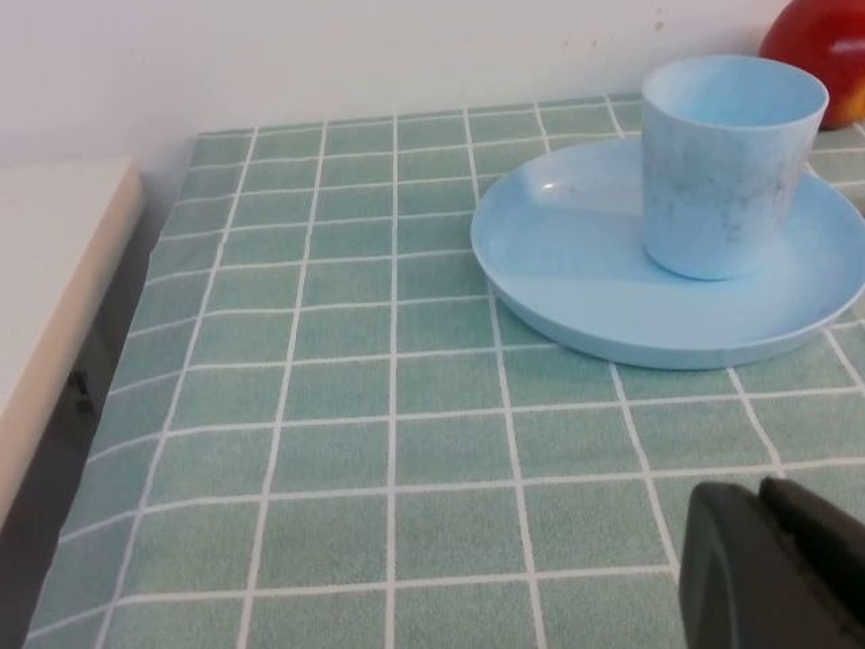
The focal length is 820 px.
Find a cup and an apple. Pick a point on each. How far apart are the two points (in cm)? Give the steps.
Cup: at (730, 162), depth ≈ 29.8 cm
Apple: at (823, 56), depth ≈ 39.5 cm
Difference in the image plane ≈ 10.6 cm
Depth difference = 39.5 - 29.8 = 9.7 cm
Total distance = √(difference in the image plane² + depth difference²) = √(10.6² + 9.7²) = 14.4 cm
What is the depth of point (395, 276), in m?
0.351
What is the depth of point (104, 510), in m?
0.263
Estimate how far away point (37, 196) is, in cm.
43.1
